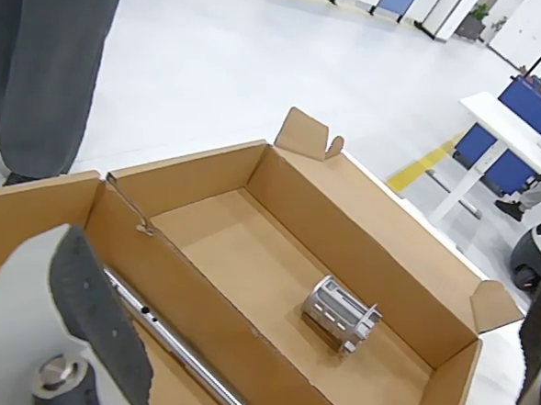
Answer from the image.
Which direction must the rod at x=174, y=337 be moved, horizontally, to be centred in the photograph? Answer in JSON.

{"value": "right"}

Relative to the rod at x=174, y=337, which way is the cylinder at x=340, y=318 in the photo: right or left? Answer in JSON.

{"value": "right"}

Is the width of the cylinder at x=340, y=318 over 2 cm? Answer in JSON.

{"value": true}

